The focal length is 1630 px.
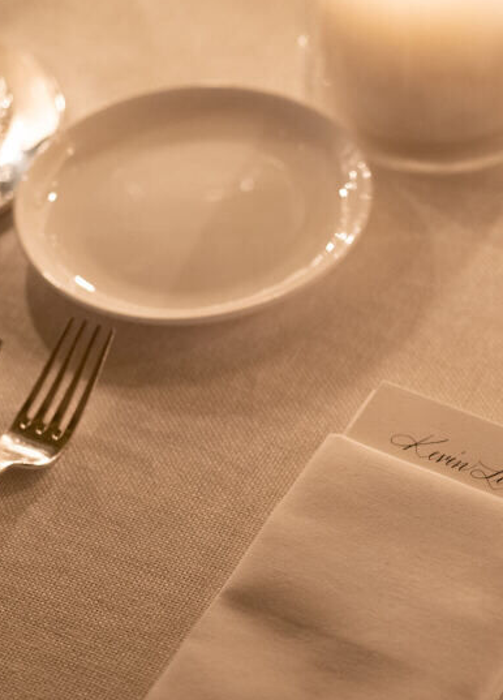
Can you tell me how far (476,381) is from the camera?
2.65 ft

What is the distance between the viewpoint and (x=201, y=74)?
3.34ft

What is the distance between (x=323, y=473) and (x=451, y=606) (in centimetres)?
9

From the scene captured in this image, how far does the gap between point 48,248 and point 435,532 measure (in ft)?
0.95

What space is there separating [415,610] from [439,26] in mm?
358

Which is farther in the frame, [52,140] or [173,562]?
[52,140]

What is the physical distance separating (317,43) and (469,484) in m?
0.34

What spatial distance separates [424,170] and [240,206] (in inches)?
4.5

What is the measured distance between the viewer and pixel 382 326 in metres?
0.85

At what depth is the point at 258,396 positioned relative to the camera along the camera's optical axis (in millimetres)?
815

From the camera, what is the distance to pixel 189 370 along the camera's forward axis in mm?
833

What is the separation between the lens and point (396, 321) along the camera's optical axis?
0.85m

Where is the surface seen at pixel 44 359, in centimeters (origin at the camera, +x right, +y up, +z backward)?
(-11, 0, -85)

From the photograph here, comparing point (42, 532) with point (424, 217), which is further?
point (424, 217)

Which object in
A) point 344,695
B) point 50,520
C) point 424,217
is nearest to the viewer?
point 344,695

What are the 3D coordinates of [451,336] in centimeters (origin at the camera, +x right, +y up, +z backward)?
(10, 1, -83)

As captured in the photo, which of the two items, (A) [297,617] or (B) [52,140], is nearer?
(A) [297,617]

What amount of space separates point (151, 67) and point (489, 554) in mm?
455

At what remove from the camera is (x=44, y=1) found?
1.09m

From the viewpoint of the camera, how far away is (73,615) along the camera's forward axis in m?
0.72

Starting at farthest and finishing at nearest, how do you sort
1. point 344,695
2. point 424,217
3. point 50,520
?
point 424,217 → point 50,520 → point 344,695

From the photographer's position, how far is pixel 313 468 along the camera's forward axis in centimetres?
74

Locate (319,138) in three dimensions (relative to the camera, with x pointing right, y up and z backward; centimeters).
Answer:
(4, 12, -92)
